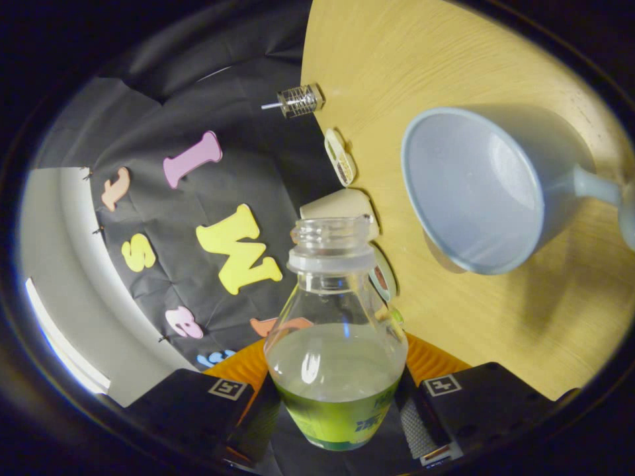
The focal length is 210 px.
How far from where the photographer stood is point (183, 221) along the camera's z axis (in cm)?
75.1

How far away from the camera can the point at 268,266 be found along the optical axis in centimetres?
79.9

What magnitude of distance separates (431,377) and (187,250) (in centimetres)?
92.5

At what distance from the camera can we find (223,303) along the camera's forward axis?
2.694ft

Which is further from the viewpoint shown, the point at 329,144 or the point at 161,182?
the point at 161,182

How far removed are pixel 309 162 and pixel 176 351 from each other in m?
1.409

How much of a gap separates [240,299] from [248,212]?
407 millimetres

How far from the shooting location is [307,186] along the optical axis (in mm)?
714

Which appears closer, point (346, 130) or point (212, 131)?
point (346, 130)

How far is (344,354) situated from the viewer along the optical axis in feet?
0.238

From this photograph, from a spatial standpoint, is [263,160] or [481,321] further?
[263,160]

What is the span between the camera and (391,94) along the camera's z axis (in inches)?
8.40

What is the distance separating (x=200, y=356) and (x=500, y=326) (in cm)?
137.2

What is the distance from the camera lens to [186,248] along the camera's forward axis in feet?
2.528

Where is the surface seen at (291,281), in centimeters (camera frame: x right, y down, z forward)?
(-10.3, 19.1, 80.6)

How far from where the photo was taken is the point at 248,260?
2.601 ft

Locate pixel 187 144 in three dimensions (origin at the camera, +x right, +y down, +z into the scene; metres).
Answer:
(-0.548, -0.440, 0.671)
